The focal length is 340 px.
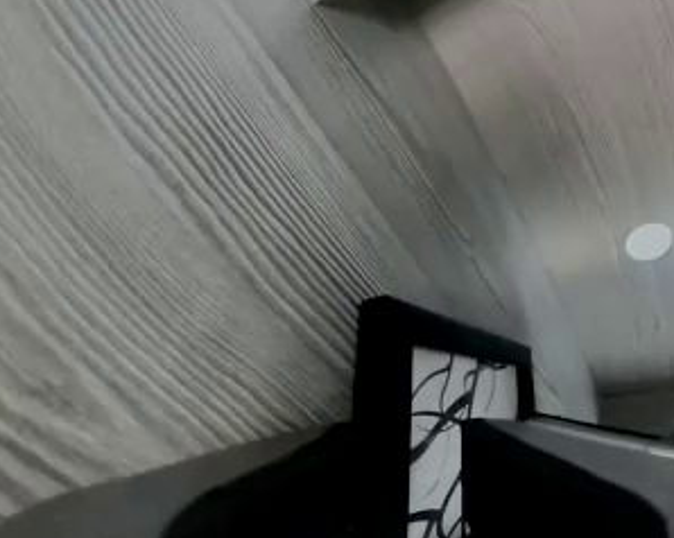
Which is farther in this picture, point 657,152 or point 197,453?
point 657,152

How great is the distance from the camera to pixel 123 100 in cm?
7.5

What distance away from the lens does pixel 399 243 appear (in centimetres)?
14.5

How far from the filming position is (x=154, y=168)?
80mm

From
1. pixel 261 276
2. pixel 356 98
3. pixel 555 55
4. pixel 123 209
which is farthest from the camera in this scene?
pixel 555 55

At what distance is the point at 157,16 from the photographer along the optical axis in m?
0.083

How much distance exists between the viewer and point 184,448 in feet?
0.235

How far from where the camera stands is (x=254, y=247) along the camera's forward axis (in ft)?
0.316

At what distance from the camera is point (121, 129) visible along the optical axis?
7.4 cm

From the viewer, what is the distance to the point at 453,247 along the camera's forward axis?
180 mm

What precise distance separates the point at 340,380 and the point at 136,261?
6.8 cm

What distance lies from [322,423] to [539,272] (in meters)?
0.283

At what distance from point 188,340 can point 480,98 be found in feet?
0.885

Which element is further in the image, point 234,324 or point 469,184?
point 469,184

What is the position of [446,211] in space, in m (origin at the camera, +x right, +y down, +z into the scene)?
(0.061, -0.033, 0.183)

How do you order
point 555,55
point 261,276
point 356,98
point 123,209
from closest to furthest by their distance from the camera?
point 123,209
point 261,276
point 356,98
point 555,55

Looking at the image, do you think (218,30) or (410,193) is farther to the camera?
(410,193)

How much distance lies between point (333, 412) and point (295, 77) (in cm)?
12.0

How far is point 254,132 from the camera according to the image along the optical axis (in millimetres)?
103

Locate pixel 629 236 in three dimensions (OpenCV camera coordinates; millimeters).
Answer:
(276, -30, 251)

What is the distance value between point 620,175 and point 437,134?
6.98 inches

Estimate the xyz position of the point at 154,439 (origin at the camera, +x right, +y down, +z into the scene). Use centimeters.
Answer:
(-4.0, 3.7, 6.8)

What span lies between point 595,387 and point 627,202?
1.113 ft
